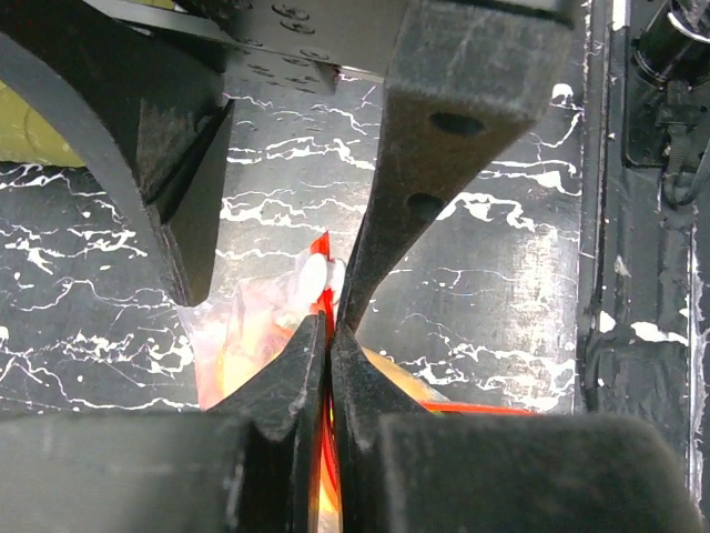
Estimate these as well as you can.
From the camera's point of view, is pixel <57, 149> more than 60cm away?
[1] Yes
[2] No

[2]

What distance is pixel <669, 109> from the camera at?
[1] 9.0cm
[2] 18.7cm
[3] 39.1cm

[3]

Give me the depth of pixel <50, 299>.
[1] 85.4cm
[2] 43.8cm
[3] 22.5cm
[4] 166.5cm

[2]

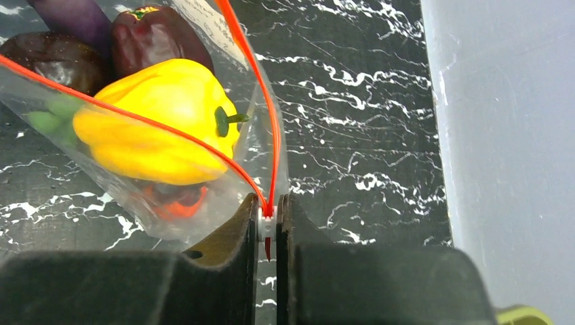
From the camera's point of view, is pixel <294, 191> more than 30cm away?
[1] Yes
[2] No

[1]

What distance is pixel <481, 235> from the camera at?
[1] 104.3cm
[2] 50.1cm
[3] 24.1cm

[2]

Give me the depth of pixel <406, 231>.
[1] 67.3cm
[2] 47.8cm
[3] 34.0cm
[4] 24.1cm

[2]

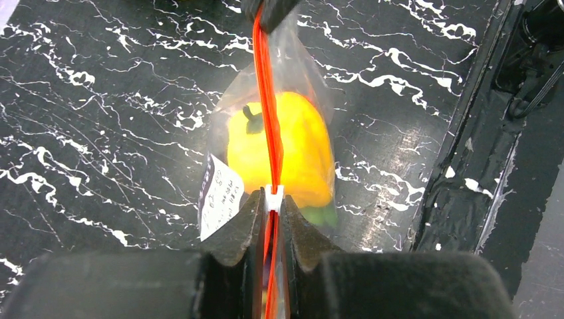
From the camera's point of view, is pixel <473, 207> more than 20cm away?
[1] Yes
[2] No

[1]

What distance is pixel <439, 26> from the camera at?
[1] 22.7cm
[2] 118.7cm
[3] 39.4cm
[4] 68.4cm

[3]

Give me the depth of pixel <211, 97>.
[1] 63.8cm
[2] 152.4cm
[3] 41.3cm
[4] 98.6cm

[3]

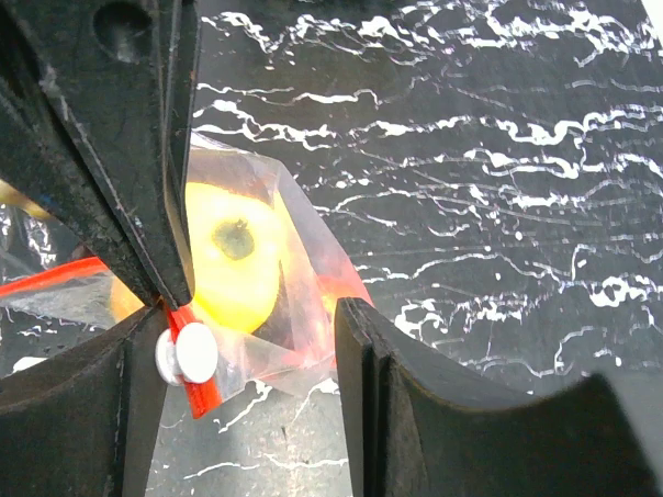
From the camera's point of view, is pixel <246, 134> more than 70cm away?
[1] No
[2] Yes

[1]

What distance is pixel <609, 325> from the camera at?
[1] 45.2cm
[2] 72.2cm

[1]

Give me the depth of pixel <591, 279>.
[1] 84.4cm
[2] 153.5cm
[3] 46.4cm
[4] 25.5cm

[3]

